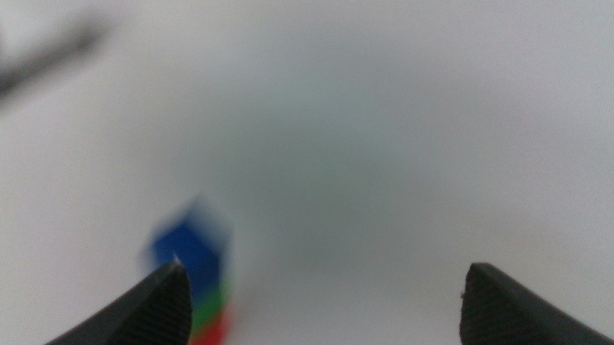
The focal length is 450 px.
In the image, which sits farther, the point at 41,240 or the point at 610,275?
the point at 610,275

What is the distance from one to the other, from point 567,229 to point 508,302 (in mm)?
594

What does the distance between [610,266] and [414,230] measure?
25.3cm

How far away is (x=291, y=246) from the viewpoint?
0.555 metres

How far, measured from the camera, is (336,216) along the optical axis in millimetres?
598

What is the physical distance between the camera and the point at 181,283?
10.6 cm

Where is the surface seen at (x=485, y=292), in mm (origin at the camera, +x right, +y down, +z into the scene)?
(42, 28, 106)

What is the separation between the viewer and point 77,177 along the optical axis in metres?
0.606

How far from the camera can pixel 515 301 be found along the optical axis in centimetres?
9.5

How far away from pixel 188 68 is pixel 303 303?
487 mm

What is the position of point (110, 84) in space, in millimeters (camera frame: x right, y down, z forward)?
(-328, -147, 752)

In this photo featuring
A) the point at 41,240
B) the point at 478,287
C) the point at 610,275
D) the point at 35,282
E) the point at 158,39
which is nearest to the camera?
the point at 478,287

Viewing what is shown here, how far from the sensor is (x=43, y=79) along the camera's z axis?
2.458 ft

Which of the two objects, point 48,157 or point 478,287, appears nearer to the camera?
point 478,287

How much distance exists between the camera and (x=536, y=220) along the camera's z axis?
619 mm

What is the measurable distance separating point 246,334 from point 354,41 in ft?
1.325

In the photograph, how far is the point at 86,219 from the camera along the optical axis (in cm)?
55.9

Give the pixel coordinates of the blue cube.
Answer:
(192, 244)
